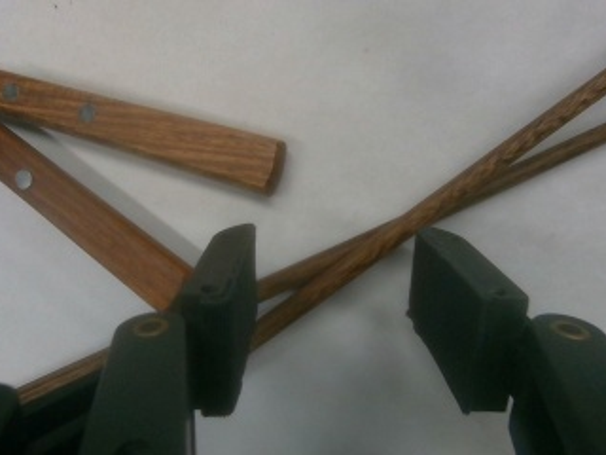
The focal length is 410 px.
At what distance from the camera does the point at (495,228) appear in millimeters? 117
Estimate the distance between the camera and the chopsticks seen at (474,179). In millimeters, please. 109
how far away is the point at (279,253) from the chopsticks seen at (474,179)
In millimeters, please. 58
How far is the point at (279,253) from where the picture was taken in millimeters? 124
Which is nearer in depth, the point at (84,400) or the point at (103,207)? point at (84,400)
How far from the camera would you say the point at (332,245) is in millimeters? 122
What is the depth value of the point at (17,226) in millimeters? 135
